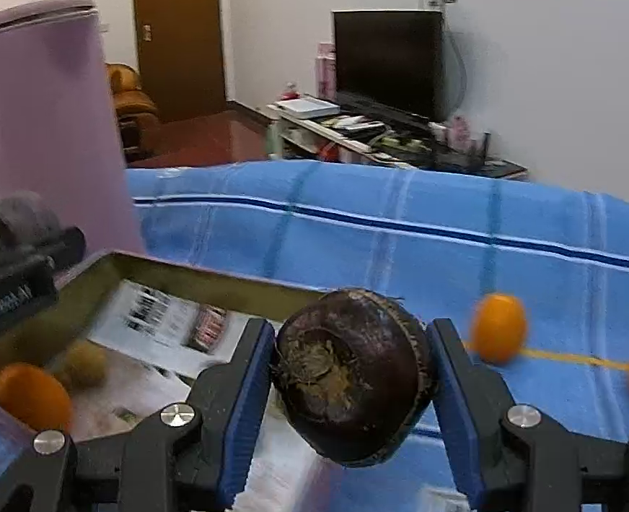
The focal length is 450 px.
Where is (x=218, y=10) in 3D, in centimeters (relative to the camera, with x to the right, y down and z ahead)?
(-99.5, -241.0, 386.3)

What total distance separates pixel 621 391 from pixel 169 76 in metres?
4.467

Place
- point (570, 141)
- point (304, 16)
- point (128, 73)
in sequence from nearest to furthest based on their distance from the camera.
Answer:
point (570, 141) < point (304, 16) < point (128, 73)

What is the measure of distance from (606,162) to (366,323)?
4.678 ft

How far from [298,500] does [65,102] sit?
10.99 inches

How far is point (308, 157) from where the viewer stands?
2.306m

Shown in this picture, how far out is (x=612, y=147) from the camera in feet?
3.696

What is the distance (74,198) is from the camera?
0.950 ft

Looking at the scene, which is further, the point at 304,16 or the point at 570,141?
the point at 304,16

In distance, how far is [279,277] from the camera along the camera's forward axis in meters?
0.326

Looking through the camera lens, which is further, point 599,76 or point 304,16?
point 304,16

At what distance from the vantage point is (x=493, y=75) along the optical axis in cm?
147.3

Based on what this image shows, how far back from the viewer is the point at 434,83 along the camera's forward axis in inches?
62.36

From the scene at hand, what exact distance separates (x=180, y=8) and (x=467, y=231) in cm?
436.6

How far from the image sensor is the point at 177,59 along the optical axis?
3908 millimetres

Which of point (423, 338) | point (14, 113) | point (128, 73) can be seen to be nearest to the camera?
point (423, 338)

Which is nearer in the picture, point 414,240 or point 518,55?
point 414,240

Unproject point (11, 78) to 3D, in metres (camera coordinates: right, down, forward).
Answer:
(-0.205, -0.111, 0.227)

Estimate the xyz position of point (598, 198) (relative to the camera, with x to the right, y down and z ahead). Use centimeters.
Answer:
(21.7, -4.0, 28.8)

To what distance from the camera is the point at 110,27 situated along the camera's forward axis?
347.2 cm

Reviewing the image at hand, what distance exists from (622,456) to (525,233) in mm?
253

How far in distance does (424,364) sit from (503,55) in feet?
5.356

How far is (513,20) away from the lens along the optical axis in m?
1.297
